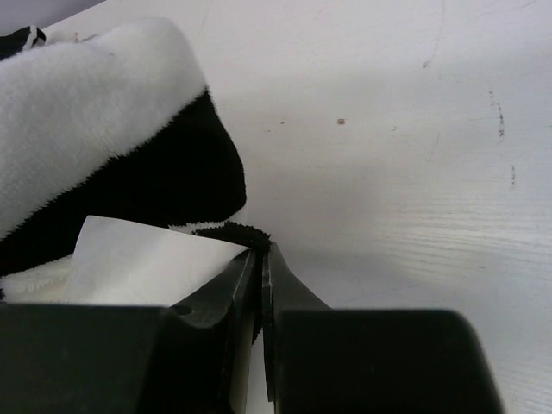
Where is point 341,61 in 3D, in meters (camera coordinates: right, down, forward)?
(0.051, -0.119, 0.276)

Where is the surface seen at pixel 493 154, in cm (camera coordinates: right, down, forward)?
(13.7, -3.4, 21.7)

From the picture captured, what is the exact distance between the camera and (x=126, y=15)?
42.9cm

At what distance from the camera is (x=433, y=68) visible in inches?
9.47

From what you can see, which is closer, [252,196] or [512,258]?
[512,258]

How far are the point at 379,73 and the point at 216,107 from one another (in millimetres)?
154

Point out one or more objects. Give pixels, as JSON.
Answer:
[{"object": "pillowcase", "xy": [172, 172]}]

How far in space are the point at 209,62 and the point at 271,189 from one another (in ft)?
0.511

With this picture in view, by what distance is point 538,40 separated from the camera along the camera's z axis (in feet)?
0.700

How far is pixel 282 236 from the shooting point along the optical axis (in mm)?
282

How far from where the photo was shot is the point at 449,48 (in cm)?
23.7

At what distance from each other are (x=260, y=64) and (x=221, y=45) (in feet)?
0.188

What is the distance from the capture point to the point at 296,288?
94 mm

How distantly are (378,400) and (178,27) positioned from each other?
425mm

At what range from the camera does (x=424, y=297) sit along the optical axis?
0.229 metres

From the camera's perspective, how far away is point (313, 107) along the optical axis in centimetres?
28.2

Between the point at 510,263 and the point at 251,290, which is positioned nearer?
the point at 251,290

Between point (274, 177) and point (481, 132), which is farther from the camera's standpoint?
point (274, 177)
